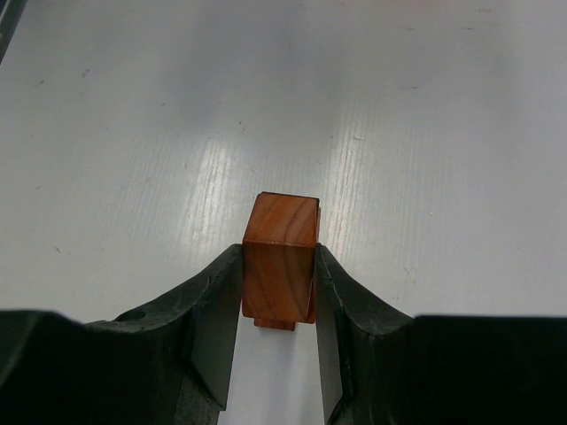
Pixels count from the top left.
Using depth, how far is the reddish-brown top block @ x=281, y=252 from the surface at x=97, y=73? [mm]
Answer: 290
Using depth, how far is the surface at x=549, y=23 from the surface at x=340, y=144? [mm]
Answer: 237
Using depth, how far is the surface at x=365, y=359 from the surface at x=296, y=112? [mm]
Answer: 277
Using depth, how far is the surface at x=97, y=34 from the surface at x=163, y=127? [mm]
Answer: 126
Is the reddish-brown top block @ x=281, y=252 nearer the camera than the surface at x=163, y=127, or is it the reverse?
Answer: reddish-brown top block @ x=281, y=252
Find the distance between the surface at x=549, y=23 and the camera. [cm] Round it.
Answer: 33
